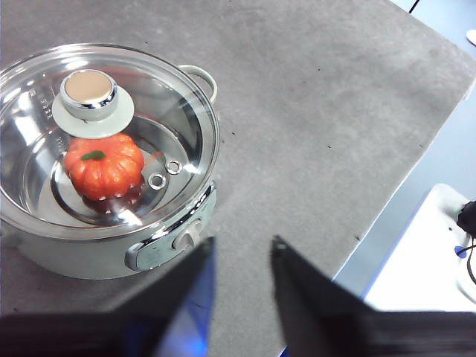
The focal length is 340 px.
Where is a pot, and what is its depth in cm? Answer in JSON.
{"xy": [76, 237], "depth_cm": 29.2}
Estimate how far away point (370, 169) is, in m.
0.56
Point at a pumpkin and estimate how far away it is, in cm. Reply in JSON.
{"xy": [103, 167], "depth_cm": 34.2}
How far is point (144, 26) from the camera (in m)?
0.63
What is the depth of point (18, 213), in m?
0.29
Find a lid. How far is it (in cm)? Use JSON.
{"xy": [71, 96], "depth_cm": 28.9}
